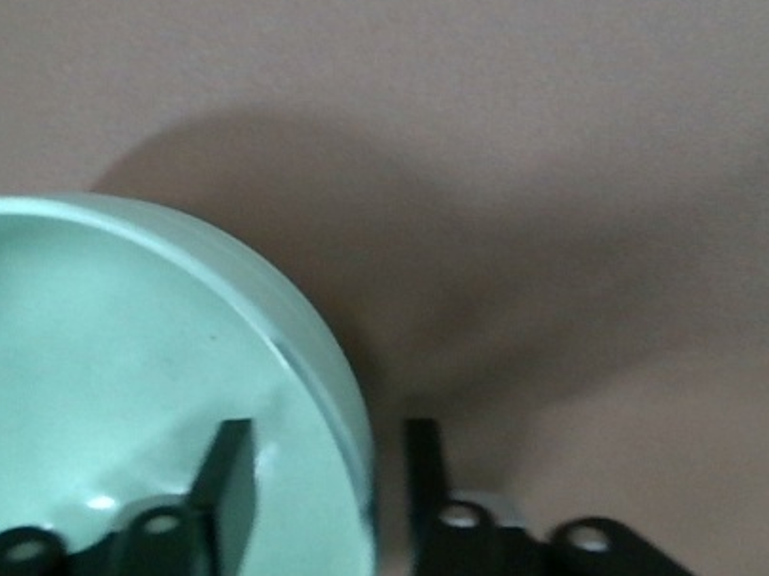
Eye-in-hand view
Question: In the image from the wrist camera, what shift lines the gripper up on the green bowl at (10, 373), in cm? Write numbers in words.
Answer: left: eight centimetres, up: one centimetre

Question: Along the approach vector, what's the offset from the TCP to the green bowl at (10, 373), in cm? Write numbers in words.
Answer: two centimetres

